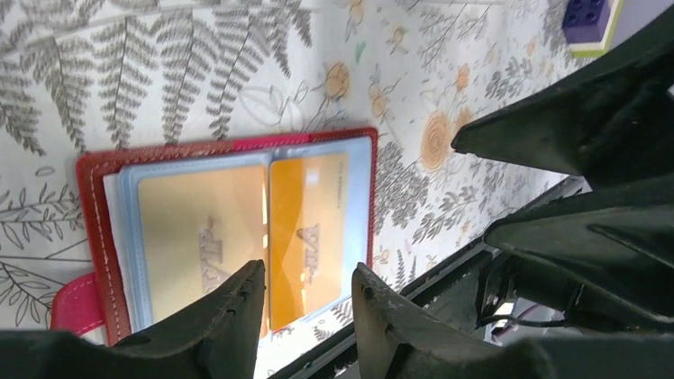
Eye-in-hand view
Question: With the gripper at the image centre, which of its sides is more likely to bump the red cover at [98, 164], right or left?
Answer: left

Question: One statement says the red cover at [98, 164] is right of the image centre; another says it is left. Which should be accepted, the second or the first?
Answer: the second

